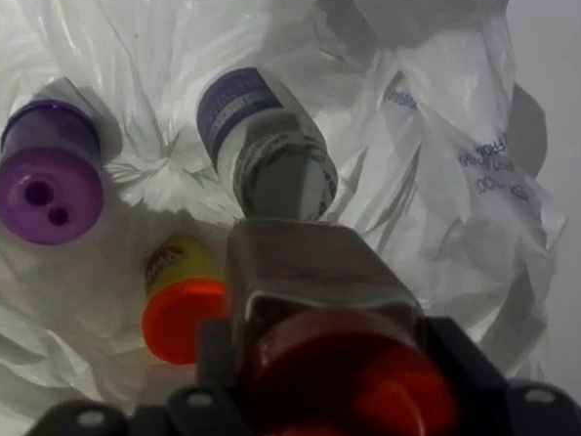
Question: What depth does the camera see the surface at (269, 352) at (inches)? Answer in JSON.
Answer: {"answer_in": 5.3}

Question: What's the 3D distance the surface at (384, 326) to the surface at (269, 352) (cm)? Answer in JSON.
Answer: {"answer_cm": 2.5}

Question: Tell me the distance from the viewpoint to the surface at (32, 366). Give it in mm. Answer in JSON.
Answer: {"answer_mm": 260}

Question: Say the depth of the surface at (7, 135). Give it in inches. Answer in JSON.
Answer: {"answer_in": 12.4}

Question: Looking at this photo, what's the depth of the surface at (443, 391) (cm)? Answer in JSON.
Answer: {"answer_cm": 13.8}

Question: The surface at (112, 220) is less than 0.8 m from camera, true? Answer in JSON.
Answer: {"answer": true}

